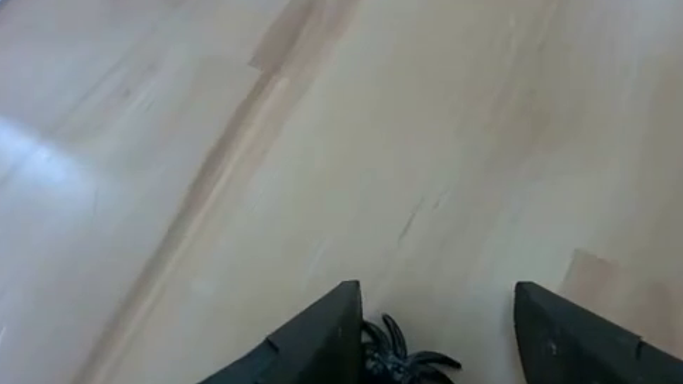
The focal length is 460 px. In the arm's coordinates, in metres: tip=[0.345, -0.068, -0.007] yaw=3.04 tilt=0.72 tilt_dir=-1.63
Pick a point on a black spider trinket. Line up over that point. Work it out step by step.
Black spider trinket: at (401, 383)
Spot straight below the gripper: (439, 305)
Error right in the picture ≈ -0.009 m
Error up in the picture ≈ -0.018 m
Picture right, in the arm's axes = (cos(yaw), sin(yaw)) = (cos(3.04), sin(3.04)) = (-0.995, 0.101)
Picture up, in the arm's axes = (-sin(yaw), cos(yaw)) = (-0.101, -0.995)
Move = error right * picture right + error up * picture up = -0.009 * (-0.995, 0.101) + (-0.018) * (-0.101, -0.995) = (0.011, 0.017) m
Goal = tip + move = (0.345, -0.068) + (0.011, 0.017) = (0.356, -0.051) m
Distance to move = sqrt(0.011^2 + 0.017^2) = 0.02025 m
Lined up already (within 0.02 m)? 0.02025 >= 0.02, so no
